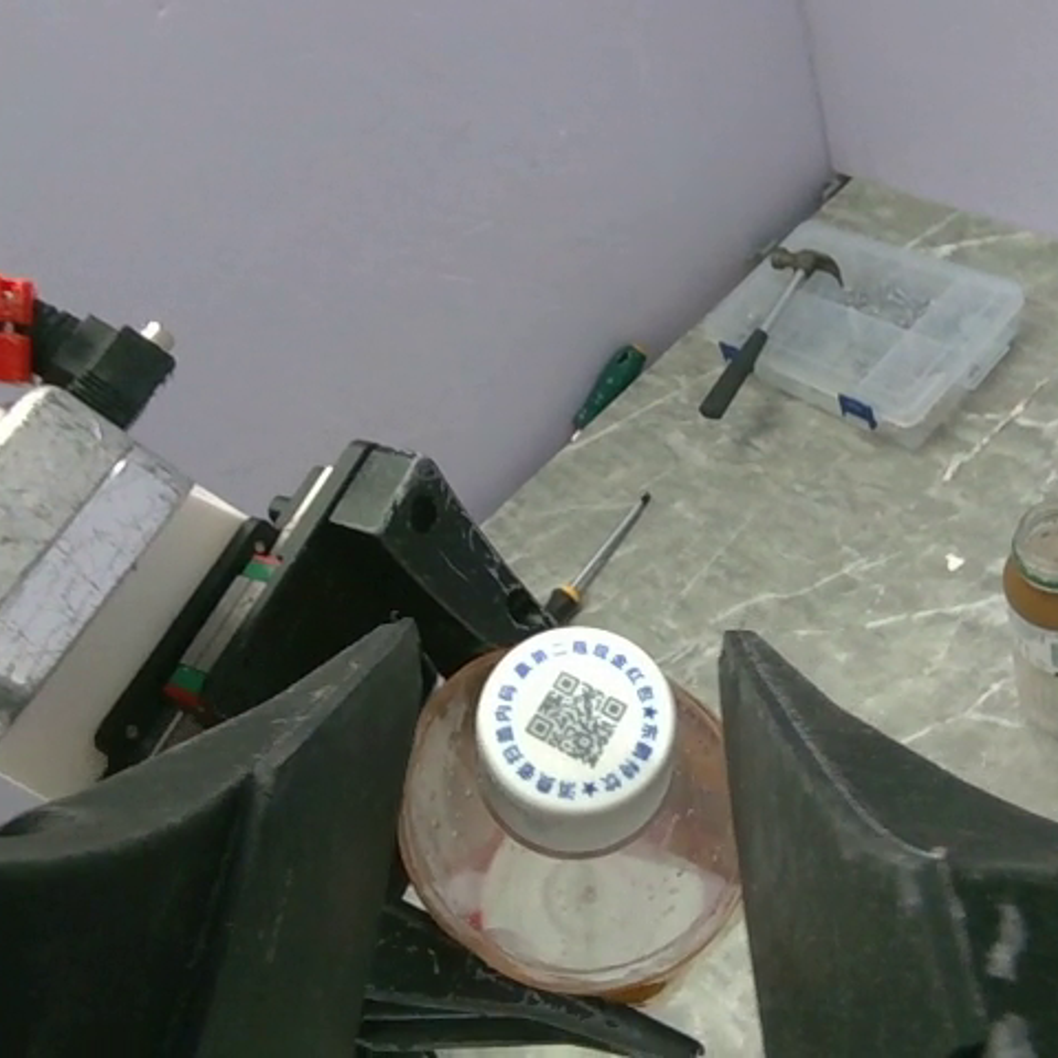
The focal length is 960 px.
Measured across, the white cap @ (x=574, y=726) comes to 2.7 cm.
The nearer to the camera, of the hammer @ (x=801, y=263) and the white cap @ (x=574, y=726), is the white cap.
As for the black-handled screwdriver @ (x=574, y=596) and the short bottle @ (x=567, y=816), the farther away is the black-handled screwdriver.
